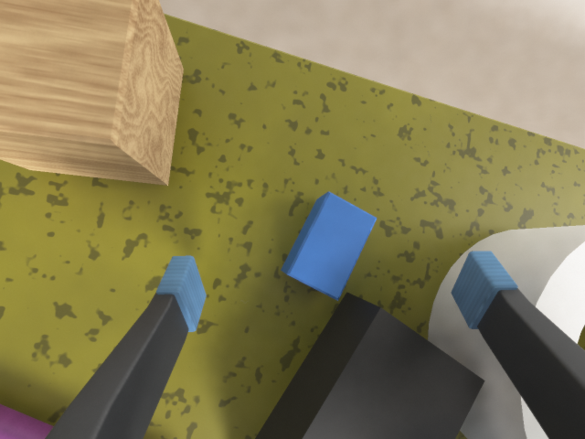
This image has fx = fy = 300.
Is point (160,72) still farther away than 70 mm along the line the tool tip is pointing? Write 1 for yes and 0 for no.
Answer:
0
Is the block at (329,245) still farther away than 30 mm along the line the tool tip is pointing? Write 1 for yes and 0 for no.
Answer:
0
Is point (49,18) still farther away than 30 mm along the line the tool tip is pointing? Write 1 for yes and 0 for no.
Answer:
0
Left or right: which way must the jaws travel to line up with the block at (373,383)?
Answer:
Right
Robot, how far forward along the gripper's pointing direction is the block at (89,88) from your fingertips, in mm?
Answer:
Around 6 mm
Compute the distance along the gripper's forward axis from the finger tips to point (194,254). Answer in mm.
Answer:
Around 17 mm
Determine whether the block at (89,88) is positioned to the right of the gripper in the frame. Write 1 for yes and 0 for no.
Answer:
0
